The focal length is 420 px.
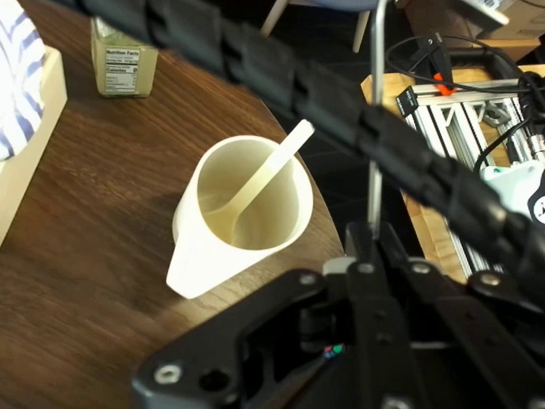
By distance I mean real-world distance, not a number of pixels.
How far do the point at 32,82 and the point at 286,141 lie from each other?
0.516 feet

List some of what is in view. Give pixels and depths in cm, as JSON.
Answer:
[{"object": "label", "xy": [121, 70], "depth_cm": 32.4}, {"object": "jar", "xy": [146, 67], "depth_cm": 32.7}]

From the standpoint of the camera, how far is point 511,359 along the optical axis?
0.079m

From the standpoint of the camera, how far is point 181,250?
9.97 inches

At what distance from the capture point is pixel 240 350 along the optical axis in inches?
3.69

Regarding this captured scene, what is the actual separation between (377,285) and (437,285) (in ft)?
0.057

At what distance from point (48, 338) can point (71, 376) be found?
31mm

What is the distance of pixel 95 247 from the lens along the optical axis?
1.050 ft

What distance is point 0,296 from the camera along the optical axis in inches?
11.48

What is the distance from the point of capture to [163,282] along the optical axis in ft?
1.077

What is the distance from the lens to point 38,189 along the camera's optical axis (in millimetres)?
319

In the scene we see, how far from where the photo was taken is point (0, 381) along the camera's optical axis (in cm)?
27.8

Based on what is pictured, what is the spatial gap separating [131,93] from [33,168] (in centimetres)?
9.9

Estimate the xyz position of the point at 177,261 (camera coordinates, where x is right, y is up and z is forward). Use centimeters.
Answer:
(-5.7, -3.5, 25.4)

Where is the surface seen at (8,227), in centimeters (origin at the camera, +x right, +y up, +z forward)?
(-18.7, -1.6, 30.5)

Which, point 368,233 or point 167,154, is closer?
point 368,233

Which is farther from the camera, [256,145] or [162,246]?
[162,246]

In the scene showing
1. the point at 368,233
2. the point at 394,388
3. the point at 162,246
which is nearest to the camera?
the point at 394,388
